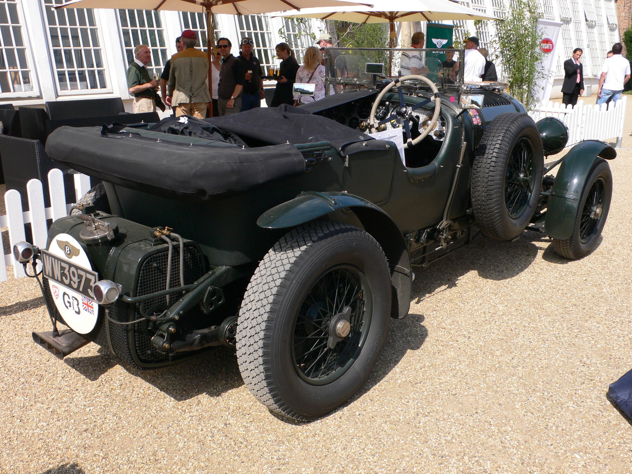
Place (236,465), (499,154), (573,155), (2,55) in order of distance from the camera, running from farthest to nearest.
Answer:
(2,55) > (573,155) > (499,154) > (236,465)

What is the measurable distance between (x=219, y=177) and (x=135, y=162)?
434mm

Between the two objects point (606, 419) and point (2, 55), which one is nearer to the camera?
point (606, 419)

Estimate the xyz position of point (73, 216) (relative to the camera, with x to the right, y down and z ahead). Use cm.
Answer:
(-121, -10, 261)

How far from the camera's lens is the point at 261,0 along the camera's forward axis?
688cm

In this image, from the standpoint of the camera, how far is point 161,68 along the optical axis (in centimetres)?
1052

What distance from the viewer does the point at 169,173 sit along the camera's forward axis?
205 cm

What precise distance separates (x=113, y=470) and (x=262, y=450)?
62cm

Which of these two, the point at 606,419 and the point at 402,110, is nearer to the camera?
the point at 606,419

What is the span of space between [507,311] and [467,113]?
1.37 metres

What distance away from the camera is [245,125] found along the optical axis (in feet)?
9.45

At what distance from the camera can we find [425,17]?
9.22 m

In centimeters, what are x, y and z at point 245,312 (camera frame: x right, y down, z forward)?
(-30, 32, 223)

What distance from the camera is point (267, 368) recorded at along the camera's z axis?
2158mm

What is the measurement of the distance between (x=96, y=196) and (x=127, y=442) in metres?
1.46

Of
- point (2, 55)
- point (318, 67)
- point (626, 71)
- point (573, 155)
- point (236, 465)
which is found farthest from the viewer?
point (626, 71)

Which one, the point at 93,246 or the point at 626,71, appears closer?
the point at 93,246

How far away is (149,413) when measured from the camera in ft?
8.31

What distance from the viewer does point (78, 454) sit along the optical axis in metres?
2.27

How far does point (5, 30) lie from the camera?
28.0 feet

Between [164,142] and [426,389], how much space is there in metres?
1.77

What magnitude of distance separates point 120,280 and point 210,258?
399 mm

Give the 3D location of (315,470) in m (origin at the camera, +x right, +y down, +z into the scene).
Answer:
(0.00, 0.96, 2.15)
